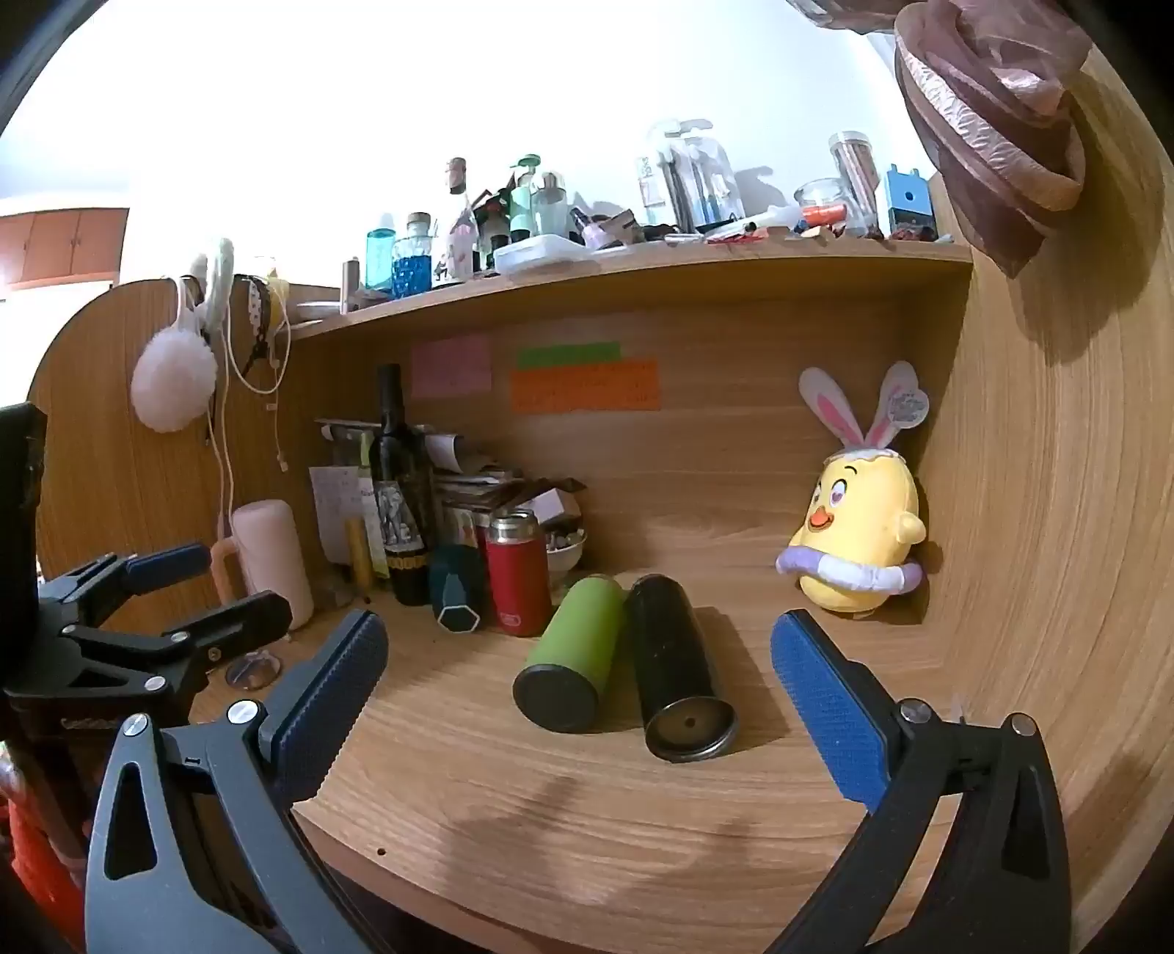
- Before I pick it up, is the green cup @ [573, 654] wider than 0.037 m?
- yes
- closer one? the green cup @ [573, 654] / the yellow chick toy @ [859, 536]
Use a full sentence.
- Between the green cup @ [573, 654] and the yellow chick toy @ [859, 536], the one more in the foreground is the green cup.
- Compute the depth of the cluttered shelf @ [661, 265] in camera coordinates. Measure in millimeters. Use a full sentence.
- The cluttered shelf @ [661, 265] has a depth from the camera of 322 mm.
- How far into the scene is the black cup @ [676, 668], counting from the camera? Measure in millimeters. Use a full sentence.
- Seen from the camera, the black cup @ [676, 668] lies at a depth of 295 mm.
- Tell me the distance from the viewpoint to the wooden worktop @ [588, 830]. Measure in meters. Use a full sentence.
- The wooden worktop @ [588, 830] has a depth from the camera of 0.217 m.
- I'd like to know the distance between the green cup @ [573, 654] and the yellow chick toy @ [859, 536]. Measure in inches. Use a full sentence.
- The green cup @ [573, 654] and the yellow chick toy @ [859, 536] sit about 11.4 in from each other.
